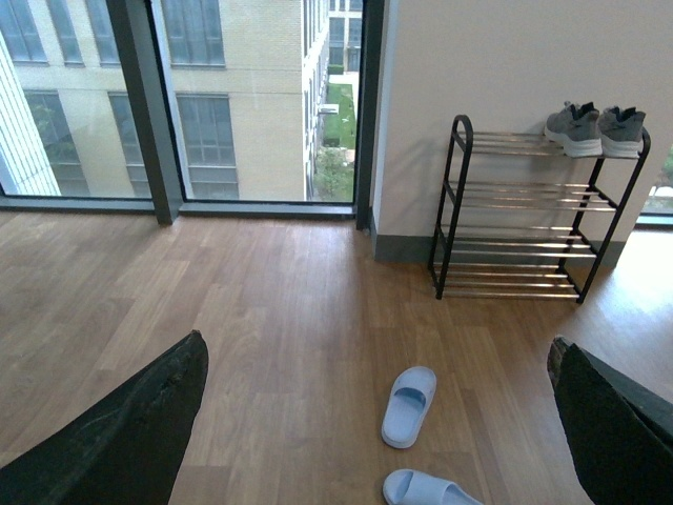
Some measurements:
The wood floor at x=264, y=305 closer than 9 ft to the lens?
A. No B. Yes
B. Yes

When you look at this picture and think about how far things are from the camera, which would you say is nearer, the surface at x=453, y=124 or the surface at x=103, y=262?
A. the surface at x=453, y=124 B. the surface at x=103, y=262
A. the surface at x=453, y=124

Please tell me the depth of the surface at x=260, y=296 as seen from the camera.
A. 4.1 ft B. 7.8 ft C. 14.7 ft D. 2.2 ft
A. 4.1 ft

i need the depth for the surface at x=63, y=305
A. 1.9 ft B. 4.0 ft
B. 4.0 ft

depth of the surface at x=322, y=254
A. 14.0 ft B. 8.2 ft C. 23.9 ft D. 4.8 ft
D. 4.8 ft

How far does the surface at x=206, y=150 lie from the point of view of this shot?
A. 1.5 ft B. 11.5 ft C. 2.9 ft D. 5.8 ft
D. 5.8 ft

